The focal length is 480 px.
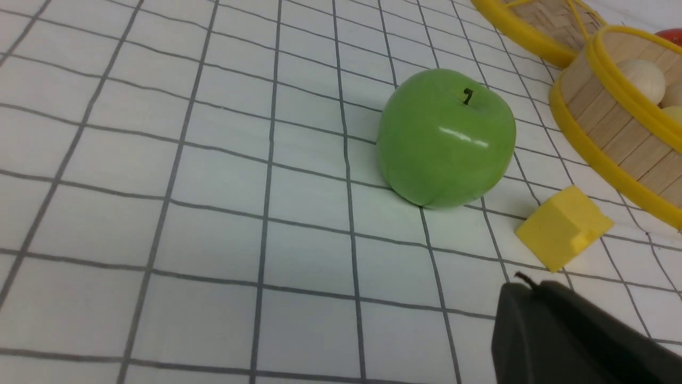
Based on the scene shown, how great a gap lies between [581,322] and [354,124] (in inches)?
9.07

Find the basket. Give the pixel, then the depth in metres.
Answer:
(601,123), 0.388 metres

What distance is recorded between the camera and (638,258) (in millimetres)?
334

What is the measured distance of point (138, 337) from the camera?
0.566 feet

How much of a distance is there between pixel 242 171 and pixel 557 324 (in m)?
0.181

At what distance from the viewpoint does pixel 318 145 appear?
28.2 cm

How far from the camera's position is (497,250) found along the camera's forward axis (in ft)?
0.922

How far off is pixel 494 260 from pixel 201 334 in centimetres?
16.8

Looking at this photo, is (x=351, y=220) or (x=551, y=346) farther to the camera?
(x=351, y=220)

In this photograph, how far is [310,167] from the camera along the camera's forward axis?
0.875 feet

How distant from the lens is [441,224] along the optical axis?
27.7 centimetres

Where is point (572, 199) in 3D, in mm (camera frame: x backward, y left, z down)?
(-290, -137, 1)

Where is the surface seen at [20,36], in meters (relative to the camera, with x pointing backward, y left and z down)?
(-0.251, 0.168, -0.084)

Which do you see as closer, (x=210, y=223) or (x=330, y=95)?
(x=210, y=223)

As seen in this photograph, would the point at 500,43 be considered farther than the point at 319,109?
Yes

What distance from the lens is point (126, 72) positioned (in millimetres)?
263

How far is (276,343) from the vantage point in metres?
0.190

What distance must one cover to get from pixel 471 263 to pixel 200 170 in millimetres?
152
